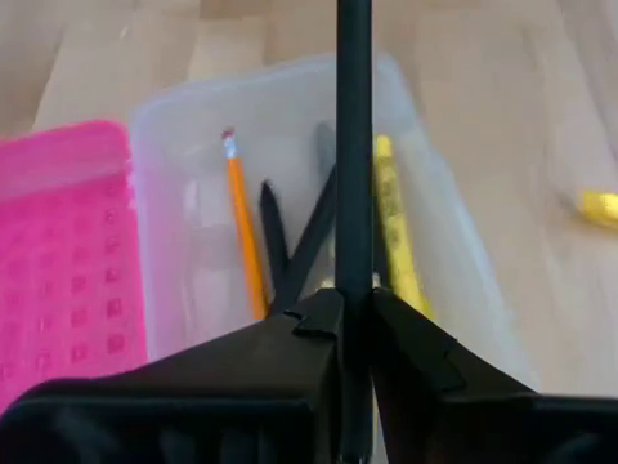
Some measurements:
> Roughly how far is the black pen at (353, 142) from the orange pencil at (246, 222) in the actual scene? In inches, please. Format: JSON
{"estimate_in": 4.4}
> Distance of the spot at pixel (280, 120) from camera < 22 inches? Format: JSON
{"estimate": true}
> Where along the depth axis is the orange pencil at (246, 222), counting from the camera? In inches, please. Format: JSON
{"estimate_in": 8.1}
